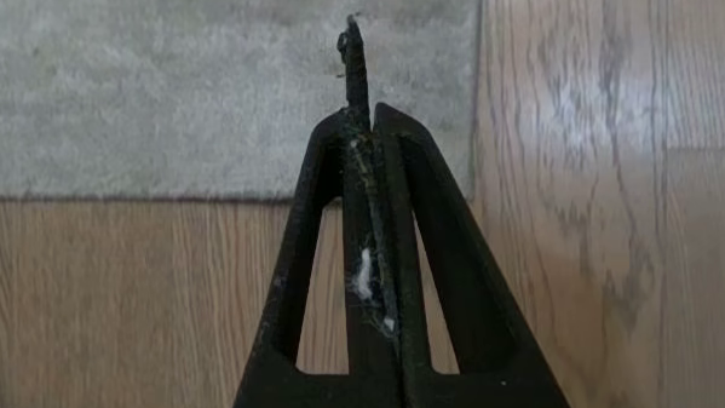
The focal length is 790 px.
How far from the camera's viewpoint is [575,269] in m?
0.623

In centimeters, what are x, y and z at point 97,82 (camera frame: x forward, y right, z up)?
(58.1, -20.2, 9.2)

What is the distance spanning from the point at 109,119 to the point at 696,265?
46.3cm

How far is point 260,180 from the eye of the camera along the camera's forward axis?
0.584 metres

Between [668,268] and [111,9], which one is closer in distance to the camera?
[111,9]

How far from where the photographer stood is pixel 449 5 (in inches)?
23.22

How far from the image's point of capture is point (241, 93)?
0.585m

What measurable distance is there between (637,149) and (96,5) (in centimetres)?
42.7

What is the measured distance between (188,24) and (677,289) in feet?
1.397

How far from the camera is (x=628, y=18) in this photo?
614 mm

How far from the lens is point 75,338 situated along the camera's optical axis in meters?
0.599

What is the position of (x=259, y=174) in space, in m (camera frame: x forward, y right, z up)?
(0.585, -0.078, 0.022)

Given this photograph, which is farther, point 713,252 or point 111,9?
point 713,252

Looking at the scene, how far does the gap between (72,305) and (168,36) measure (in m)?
0.220

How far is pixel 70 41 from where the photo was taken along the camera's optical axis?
0.579m

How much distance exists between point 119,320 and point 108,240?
0.205 feet

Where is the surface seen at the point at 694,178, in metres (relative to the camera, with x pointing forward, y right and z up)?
(0.624, 0.253, 0.020)

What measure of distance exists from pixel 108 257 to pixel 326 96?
0.683 feet

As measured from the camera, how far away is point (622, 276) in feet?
2.053

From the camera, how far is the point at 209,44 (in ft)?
1.915
